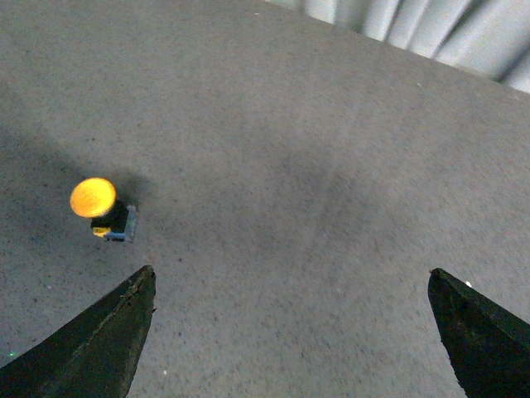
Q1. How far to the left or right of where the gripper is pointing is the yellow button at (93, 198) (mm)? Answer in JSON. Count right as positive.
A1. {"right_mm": -160}

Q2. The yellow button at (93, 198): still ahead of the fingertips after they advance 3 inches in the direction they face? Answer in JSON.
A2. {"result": true}

